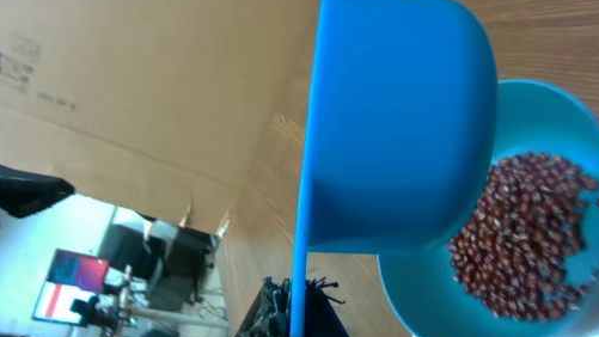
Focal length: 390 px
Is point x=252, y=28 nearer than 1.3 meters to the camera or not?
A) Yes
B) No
A
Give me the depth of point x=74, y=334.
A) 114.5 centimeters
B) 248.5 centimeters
B
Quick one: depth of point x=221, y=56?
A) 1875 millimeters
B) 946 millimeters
B
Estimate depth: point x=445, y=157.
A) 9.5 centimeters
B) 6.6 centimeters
A
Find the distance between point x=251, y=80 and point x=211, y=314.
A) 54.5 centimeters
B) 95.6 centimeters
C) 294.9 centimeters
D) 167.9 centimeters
C
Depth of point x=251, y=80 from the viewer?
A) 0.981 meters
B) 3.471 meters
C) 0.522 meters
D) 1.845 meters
A
